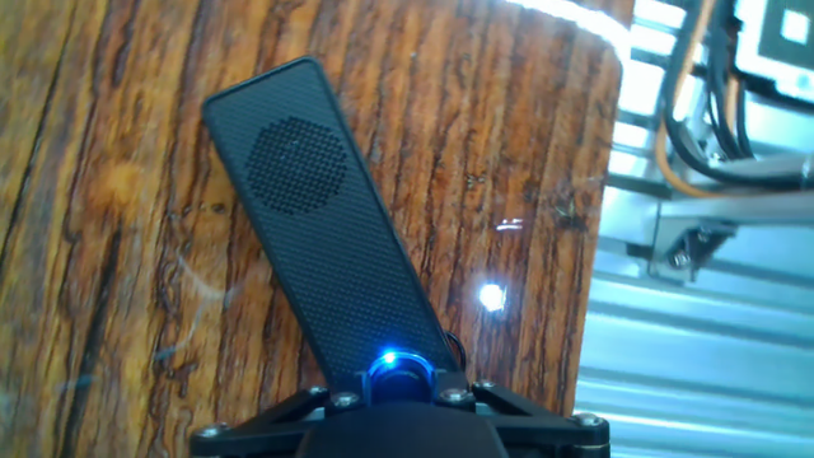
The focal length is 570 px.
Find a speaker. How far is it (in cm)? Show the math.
Position in the image: (286, 148)
Edge pixels: (271, 262), (384, 210)
Span in pixels = √((384 − 271)² + (262 − 210)²) = 124 px
True span ≈ 5.5 cm
Depth = focal length × true span / span in pixels = 570 × 5.5 / 124 = 25.3 cm
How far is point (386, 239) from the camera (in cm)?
26.0
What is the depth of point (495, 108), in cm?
33.6
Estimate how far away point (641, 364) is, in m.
0.35
